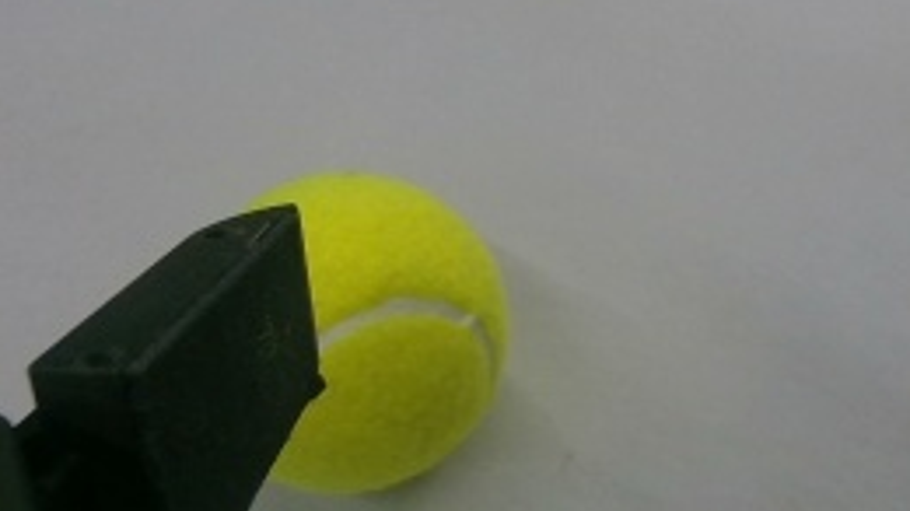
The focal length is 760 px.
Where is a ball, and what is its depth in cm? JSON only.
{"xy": [393, 341], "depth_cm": 13.7}
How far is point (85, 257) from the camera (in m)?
0.221
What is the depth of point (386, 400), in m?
0.138
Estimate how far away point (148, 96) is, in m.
0.272
